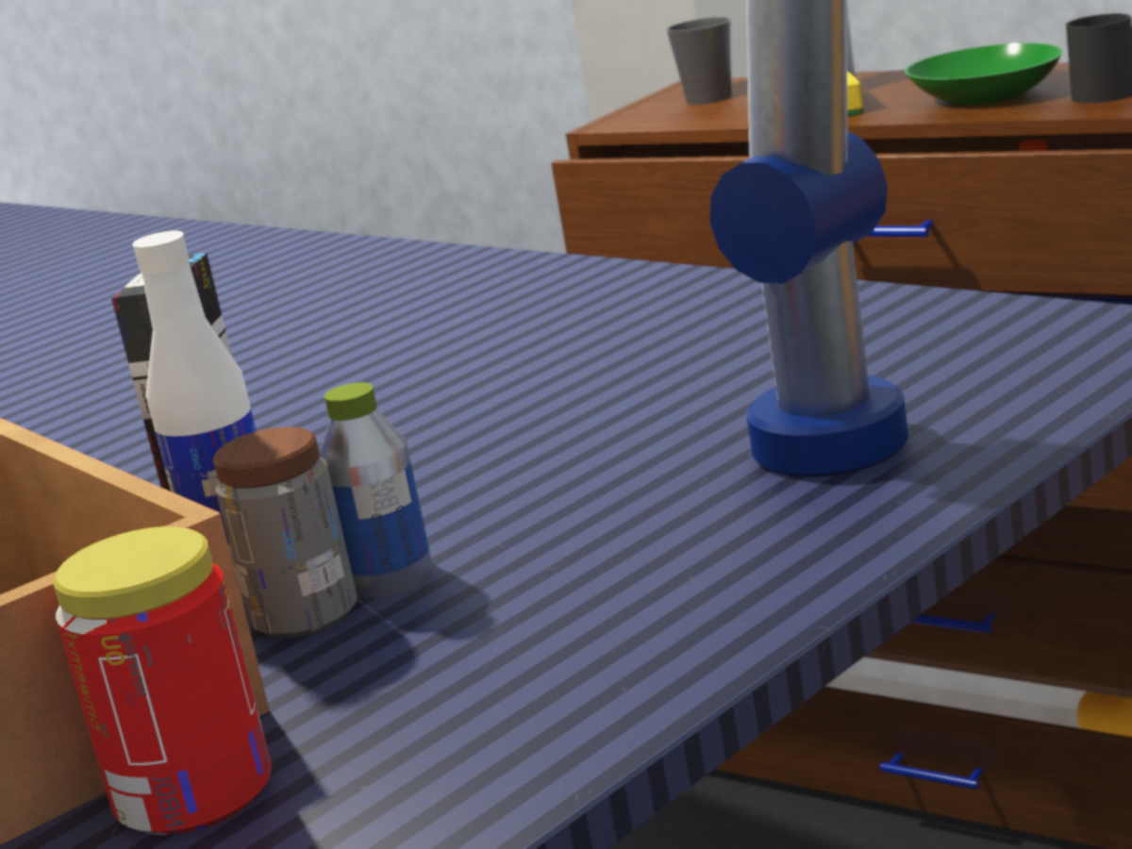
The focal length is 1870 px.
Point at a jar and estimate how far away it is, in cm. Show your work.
Location: (161, 679)
Endpoints: (121, 534), (205, 827)
Apparent size = √((205 - 121)² + (827 - 534)²) = 305 px
Physical size ≈ 15.1 cm
Depth = focal length · physical size / apparent size = 1870 · 15.1 / 305 = 92.6 cm
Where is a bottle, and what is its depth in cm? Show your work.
Location: (374, 494)
Endpoints: (346, 385), (401, 592)
Apparent size = √((401 - 346)² + (592 - 385)²) = 214 px
Physical size ≈ 13.2 cm
Depth = focal length · physical size / apparent size = 1870 · 13.2 / 214 = 115.3 cm
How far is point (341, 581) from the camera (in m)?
1.11
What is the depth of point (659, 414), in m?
1.36
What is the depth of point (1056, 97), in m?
2.03
